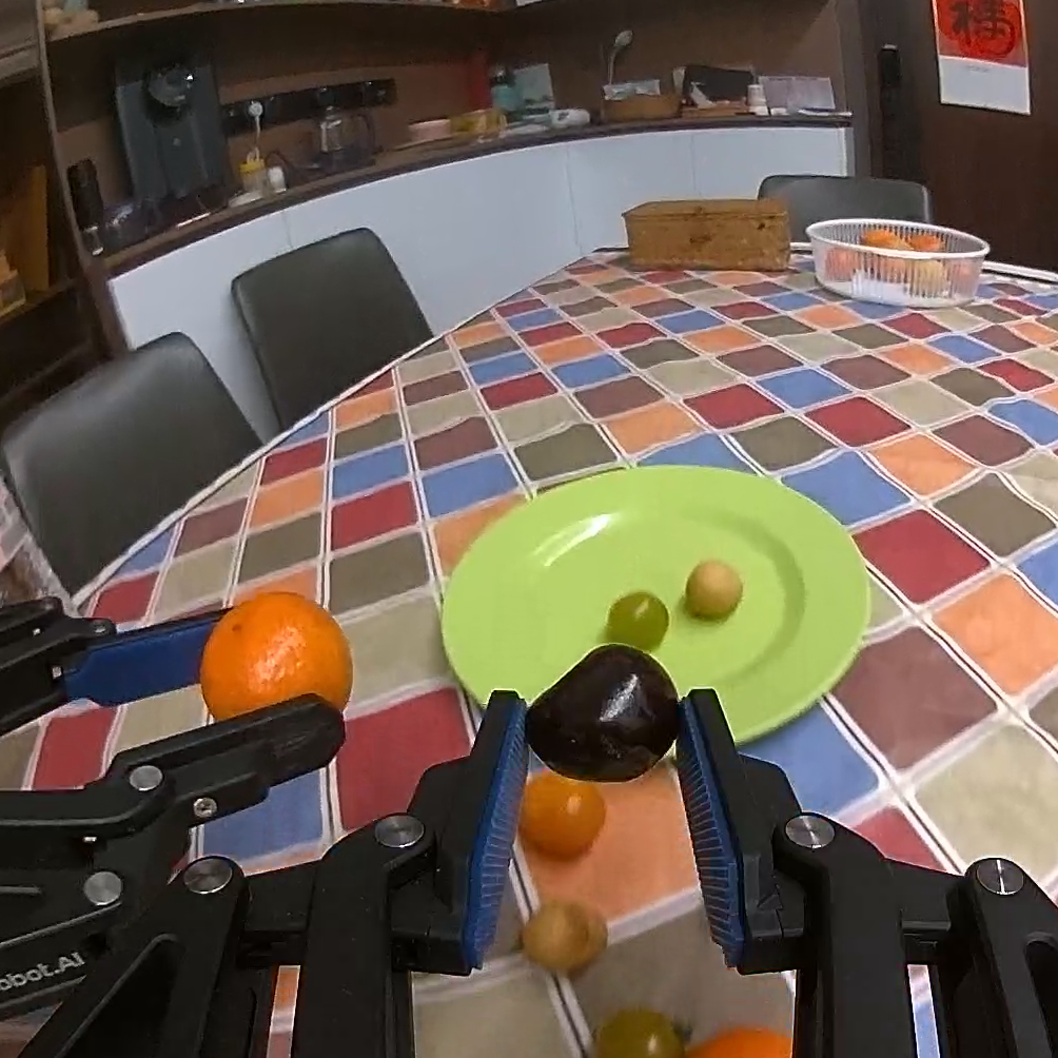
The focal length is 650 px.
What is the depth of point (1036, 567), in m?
0.32
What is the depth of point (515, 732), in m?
0.11
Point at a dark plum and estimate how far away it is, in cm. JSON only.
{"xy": [606, 727], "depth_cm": 11.2}
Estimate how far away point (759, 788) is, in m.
0.09
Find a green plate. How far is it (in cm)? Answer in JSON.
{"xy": [760, 650], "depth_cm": 30.0}
